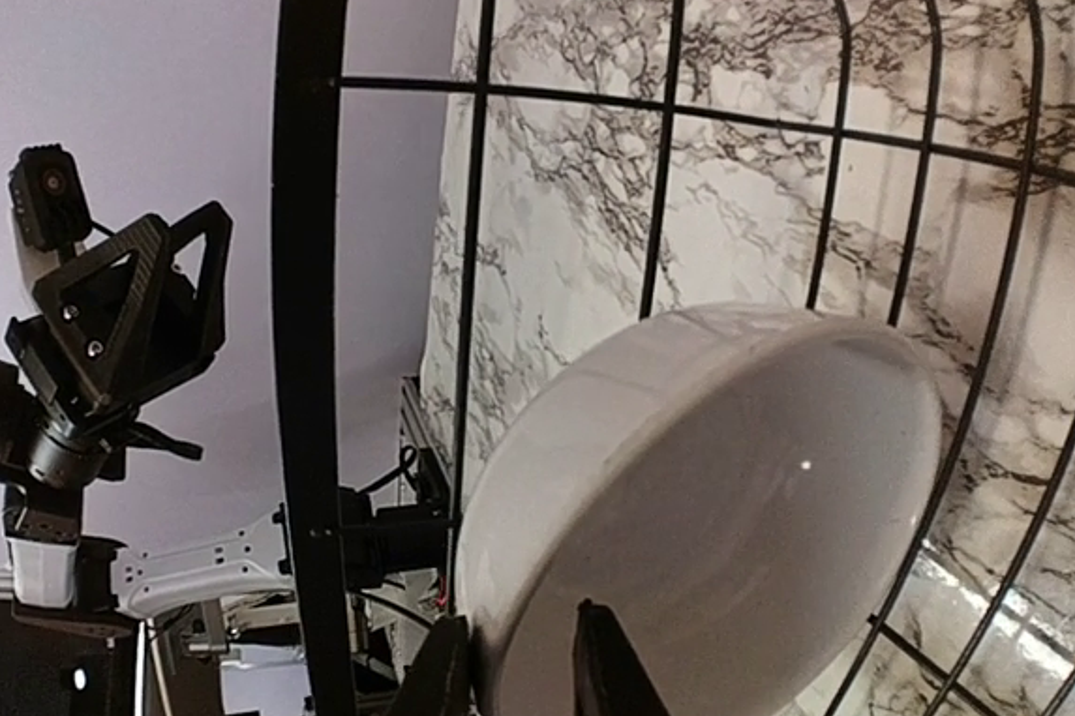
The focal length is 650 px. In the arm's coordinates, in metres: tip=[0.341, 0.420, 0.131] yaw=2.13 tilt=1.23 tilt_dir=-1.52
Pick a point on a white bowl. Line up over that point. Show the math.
White bowl: at (719, 478)
Where the gripper would land: (895, 527)
Gap right in the picture ~ -0.022 m
Gap up in the picture ~ 0.015 m
Picture right, in the arm's axes = (cos(yaw), sin(yaw)) = (cos(2.13), sin(2.13)) = (-0.531, 0.848)
Picture up, in the arm's axes = (-sin(yaw), cos(yaw)) = (-0.848, -0.531)
Move = gap right * picture right + gap up * picture up = -0.022 * (-0.531, 0.848) + 0.015 * (-0.848, -0.531) = (-0.001, -0.027) m
Goal = tip + move = (0.341, 0.420) + (-0.001, -0.027) = (0.340, 0.393) m
Distance to move = sqrt((-0.001)**2 + (-0.027)**2) = 0.027 m
Lined up before the move (within 0.02 m)? 0.027 >= 0.02, so no
